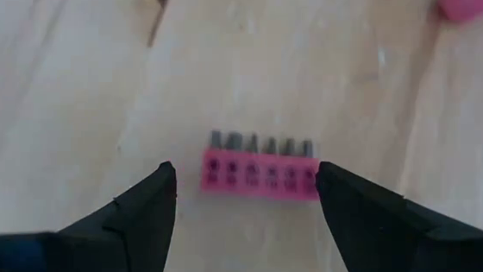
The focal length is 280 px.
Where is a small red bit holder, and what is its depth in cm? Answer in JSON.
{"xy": [261, 173], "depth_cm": 12.2}
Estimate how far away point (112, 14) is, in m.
0.13
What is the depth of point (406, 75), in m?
0.14
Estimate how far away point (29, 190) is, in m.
0.12
